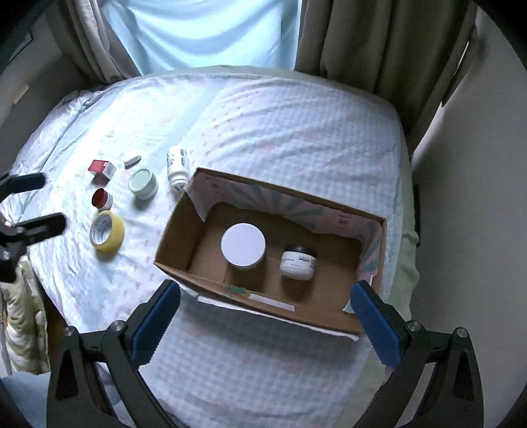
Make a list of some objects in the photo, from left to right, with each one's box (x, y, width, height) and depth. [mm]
1. small red box: [88, 160, 28, 19]; 420 mm
2. yellow tape roll: [89, 210, 36, 44]; 390 mm
3. small red-lidded jar: [92, 188, 21, 23]; 384 mm
4. small white object: [124, 154, 18, 14]; 449 mm
5. small white object: [128, 168, 31, 32]; 385 mm
6. cardboard box: [154, 169, 232, 164]; 333 mm
7. white plastic bottle: [167, 145, 23, 46]; 386 mm
8. small white object: [221, 223, 44, 47]; 301 mm
9. small white object: [248, 293, 47, 19]; 264 mm
10. small white object: [280, 246, 36, 35]; 291 mm
11. white jar black lid: [284, 245, 33, 13]; 300 mm

